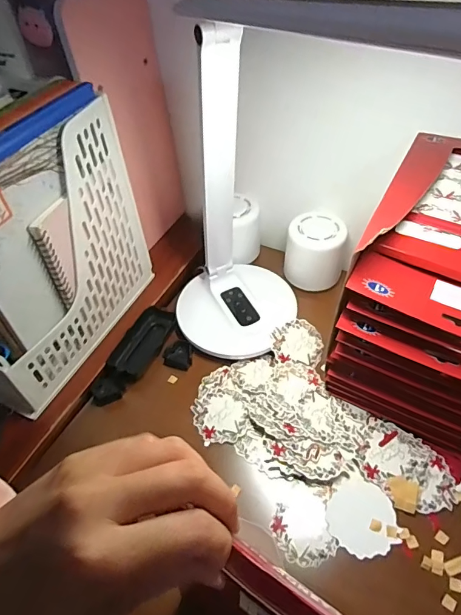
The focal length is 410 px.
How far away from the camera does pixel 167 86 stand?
23.53 inches

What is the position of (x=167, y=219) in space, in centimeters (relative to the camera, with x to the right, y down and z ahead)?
(-10.8, -15.1, 70.7)

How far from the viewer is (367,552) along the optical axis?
1.308ft

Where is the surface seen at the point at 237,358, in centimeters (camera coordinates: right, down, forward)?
(0.9, 6.8, 54.2)

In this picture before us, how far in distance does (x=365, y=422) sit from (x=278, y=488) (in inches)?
4.86

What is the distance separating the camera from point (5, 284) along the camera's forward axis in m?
0.40

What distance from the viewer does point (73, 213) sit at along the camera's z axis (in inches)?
17.18

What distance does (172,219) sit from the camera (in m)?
0.71

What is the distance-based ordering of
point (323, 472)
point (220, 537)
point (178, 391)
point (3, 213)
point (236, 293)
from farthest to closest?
1. point (236, 293)
2. point (178, 391)
3. point (323, 472)
4. point (3, 213)
5. point (220, 537)

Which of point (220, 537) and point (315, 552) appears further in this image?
point (315, 552)

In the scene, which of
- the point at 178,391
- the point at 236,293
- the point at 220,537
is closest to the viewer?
the point at 220,537

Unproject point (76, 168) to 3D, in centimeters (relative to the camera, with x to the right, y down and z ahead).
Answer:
(-15.8, -14.3, 42.1)

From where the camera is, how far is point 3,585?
160 mm

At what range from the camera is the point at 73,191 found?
1.397 feet

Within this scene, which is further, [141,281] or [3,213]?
[141,281]

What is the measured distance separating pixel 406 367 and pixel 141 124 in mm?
476

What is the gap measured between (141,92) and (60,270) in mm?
289

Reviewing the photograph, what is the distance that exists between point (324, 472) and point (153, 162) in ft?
1.63

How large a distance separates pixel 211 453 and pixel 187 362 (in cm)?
12.8

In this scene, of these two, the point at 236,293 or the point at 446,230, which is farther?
the point at 236,293

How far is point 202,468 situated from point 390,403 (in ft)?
1.15

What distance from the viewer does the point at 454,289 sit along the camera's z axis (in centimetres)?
36.0

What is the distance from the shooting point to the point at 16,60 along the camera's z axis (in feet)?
1.63
